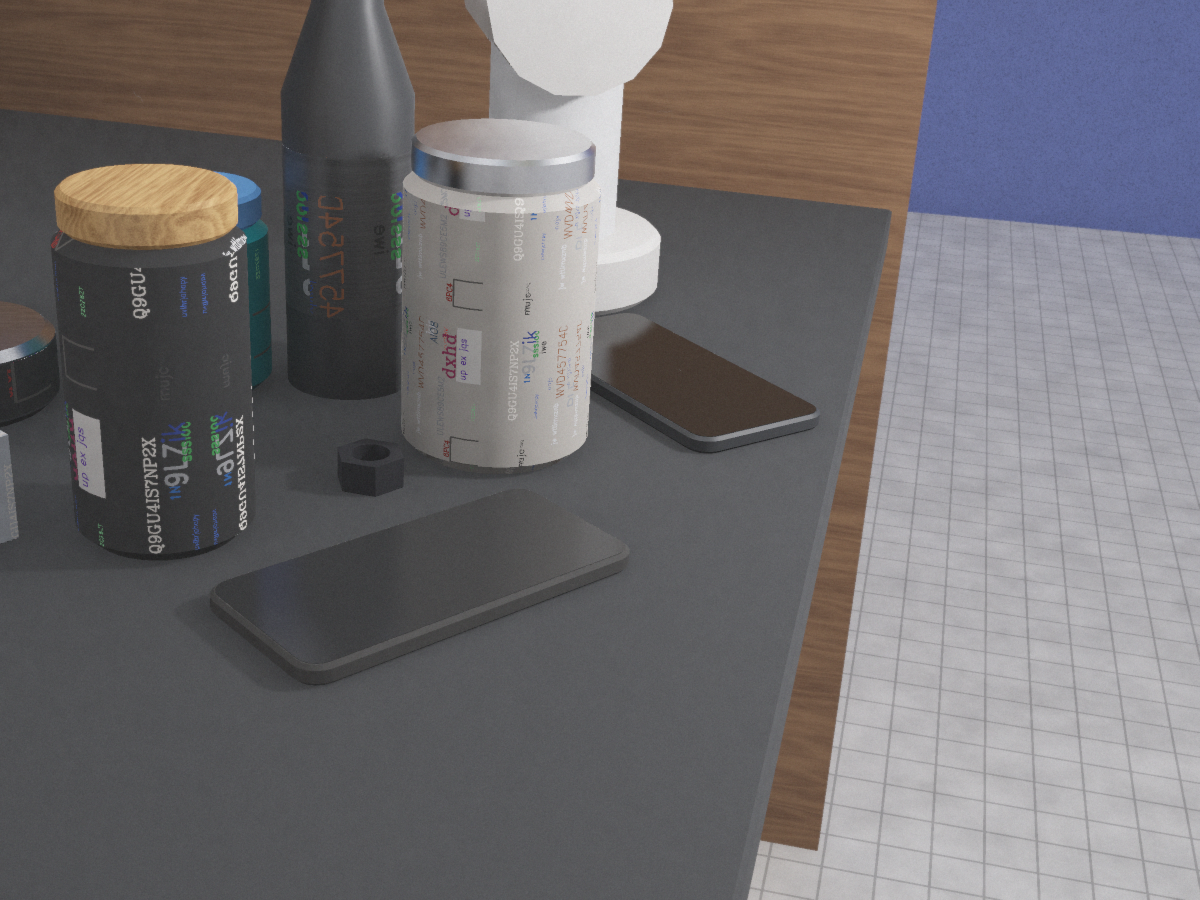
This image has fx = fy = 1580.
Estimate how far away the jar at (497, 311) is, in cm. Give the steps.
Physical span: about 15.2 cm
Endpoints: (491, 473), (505, 119)
Apparent span = sqrt((505 - 491)^2 + (473 - 119)^2) = 354 px
Distance from the camera = focal length * physical span / apparent span = 1580 * 15.2 / 354 = 67.8 cm
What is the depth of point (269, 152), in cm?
116.0
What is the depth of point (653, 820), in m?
0.468
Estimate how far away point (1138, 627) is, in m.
1.813
